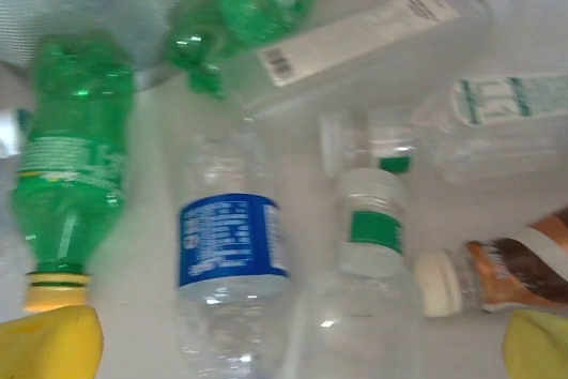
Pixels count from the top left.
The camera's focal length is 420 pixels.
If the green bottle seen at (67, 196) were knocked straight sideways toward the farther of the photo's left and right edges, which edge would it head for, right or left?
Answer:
right
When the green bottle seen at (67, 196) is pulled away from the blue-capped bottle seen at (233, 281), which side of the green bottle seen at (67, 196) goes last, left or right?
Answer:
right
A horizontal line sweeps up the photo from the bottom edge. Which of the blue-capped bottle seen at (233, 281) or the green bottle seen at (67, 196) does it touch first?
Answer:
the blue-capped bottle
